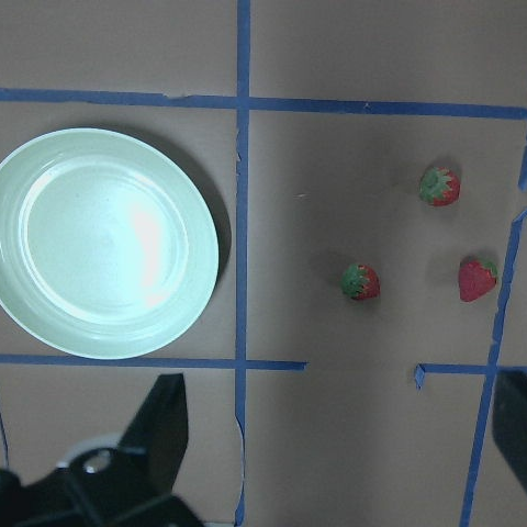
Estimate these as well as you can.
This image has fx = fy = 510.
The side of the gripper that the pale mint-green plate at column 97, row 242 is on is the left.
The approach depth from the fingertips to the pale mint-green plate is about 28.0 cm.
